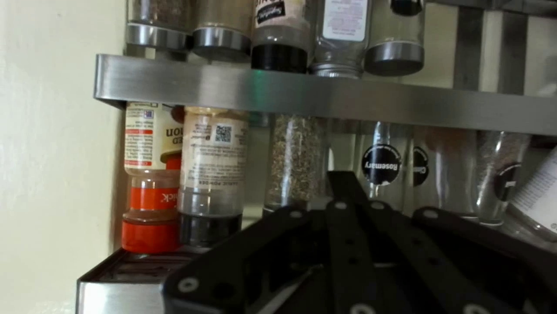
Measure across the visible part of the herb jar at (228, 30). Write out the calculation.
Physical span ≈ 4.1 cm
Edge pixels: (195, 29), (251, 31)
Span in the image = √((251 - 195)² + (31 - 29)²) = 56 px
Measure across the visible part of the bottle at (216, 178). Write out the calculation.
Physical span ≈ 4.2 cm
Edge pixels: (180, 176), (244, 181)
Span in the image = √((244 - 180)² + (181 - 176)²) = 64 px
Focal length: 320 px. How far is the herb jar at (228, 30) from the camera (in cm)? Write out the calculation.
Depth = focal length · physical span / span in the image = 320 · 4.1 / 56 = 23.4 cm
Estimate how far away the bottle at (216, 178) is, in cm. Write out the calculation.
Depth = focal length · physical span / span in the image = 320 · 4.2 / 64 = 21.0 cm
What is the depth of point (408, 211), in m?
0.250
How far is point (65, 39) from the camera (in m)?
0.236
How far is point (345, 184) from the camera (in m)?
0.147
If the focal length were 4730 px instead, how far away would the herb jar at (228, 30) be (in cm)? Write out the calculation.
Depth = focal length · physical span / span in the image = 4730 · 4.1 / 56 = 346.3 cm
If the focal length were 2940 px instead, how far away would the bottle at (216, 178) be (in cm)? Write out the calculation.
Depth = focal length · physical span / span in the image = 2940 · 4.2 / 64 = 192.9 cm
